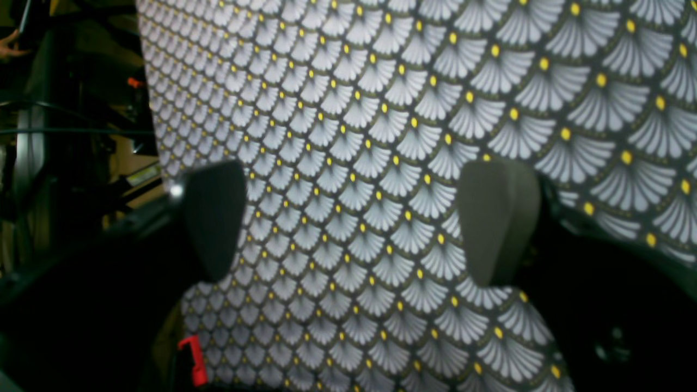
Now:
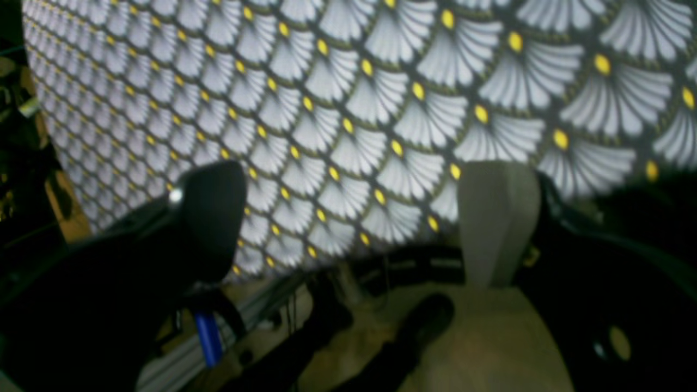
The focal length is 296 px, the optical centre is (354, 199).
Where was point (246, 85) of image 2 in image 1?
[366, 242]
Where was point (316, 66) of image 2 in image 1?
[432, 249]
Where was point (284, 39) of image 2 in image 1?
[407, 221]
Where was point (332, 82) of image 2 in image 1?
[446, 266]
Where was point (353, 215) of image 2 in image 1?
[449, 376]
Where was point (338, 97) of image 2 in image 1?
[450, 278]
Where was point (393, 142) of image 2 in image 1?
[495, 327]
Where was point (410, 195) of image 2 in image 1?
[508, 375]
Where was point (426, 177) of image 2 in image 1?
[524, 365]
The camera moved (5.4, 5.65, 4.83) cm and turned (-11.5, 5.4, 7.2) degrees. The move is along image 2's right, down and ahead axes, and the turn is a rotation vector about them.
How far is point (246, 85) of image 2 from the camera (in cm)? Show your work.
Same point in image 1: (366, 242)
Lens distortion: small
Without the rotation = (366, 242) rotated by (11.5, -5.4, -7.2) degrees = (340, 182)
Parallax in y = 182 - 85 = 97 px
Pixels from centre = 182 - 199 = -17 px
Depth = (focal length · move down - pixels from centre · move ahead) / parallax = (296 · 5.65 - (-17) · 4.83) / 97 = (1672.4 - (-82.11)) / 97 = 1754.51 / 97 = 18.1 cm
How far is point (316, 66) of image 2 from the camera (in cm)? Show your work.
Same point in image 1: (432, 249)
Lens distortion: small
Without the rotation = (432, 249) rotated by (11.5, -5.4, -7.2) degrees = (404, 181)
Parallax in y = 181 - 66 = 115 px
Pixels from centre = 181 - 199 = -18 px
Depth = (focal length · move down - pixels from centre · move ahead) / parallax = (296 · 5.65 - (-18) · 4.83) / 115 = (1672.4 - (-86.94)) / 115 = 1759.34 / 115 = 15.3 cm
